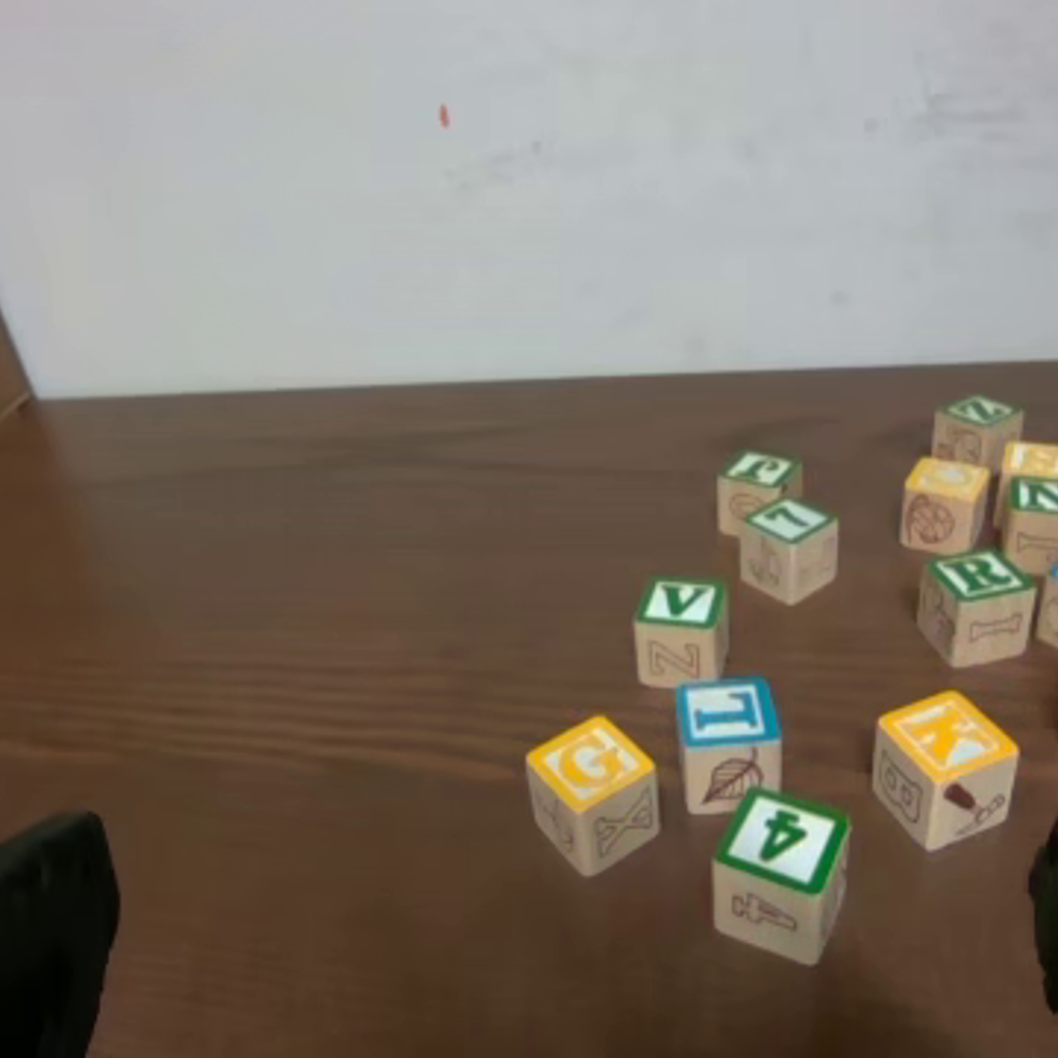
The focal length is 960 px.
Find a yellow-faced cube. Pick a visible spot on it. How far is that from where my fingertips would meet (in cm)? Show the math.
Where the fingertips would meet: at (555, 867), depth ≈ 9.5 cm
Yellow-faced cube: at (589, 768), depth ≈ 29.0 cm
Forward = object depth - fingertip depth = 29.0 - 9.5 = 19.5 cm
Right of the fingertips ≈ 0.8 cm
Down from the fingertips ≈ 3.9 cm
Straight-line distance = √(forward² + right² + down²) = √(19.5² + 0.8² + 3.9²) = 19.9 cm
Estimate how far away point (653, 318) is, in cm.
60.6
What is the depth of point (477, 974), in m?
0.27
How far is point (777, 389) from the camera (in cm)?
58.4
